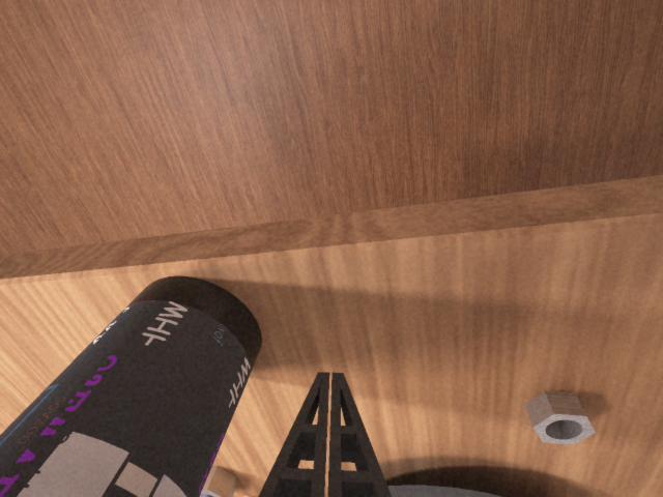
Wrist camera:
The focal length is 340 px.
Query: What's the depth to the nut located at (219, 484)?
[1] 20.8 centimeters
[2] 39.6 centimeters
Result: 1
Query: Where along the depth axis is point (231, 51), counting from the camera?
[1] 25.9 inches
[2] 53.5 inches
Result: 1
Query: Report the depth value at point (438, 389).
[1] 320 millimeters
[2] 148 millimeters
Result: 2
